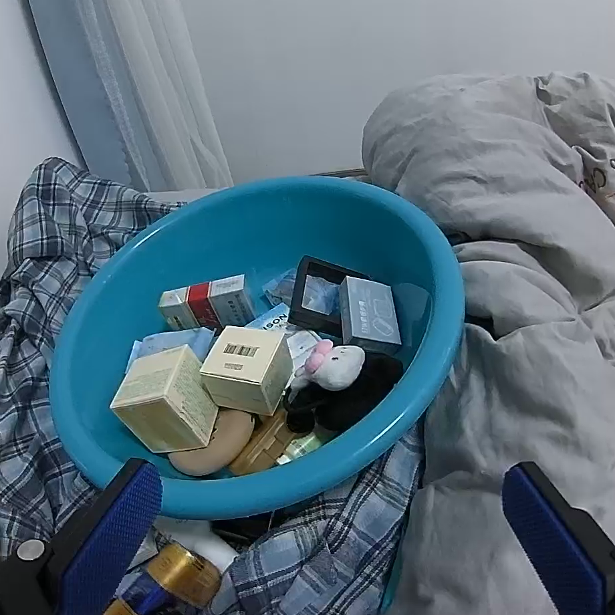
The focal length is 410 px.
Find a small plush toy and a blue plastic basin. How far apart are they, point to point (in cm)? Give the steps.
Small plush toy: at (342, 382), depth ≈ 25.7 cm
Blue plastic basin: at (257, 228), depth ≈ 43.0 cm
Gap across the image ≈ 17.3 cm
Depth gap = 43.0 - 25.7 = 17.3 cm
Distance = √(gap across the image² + depth gap²) = √(17.3² + 17.3²) = 24.5 cm
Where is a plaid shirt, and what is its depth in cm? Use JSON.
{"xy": [313, 575], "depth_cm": 23.4}
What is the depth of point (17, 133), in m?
0.568
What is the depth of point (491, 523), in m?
0.189
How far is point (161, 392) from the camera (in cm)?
26.4
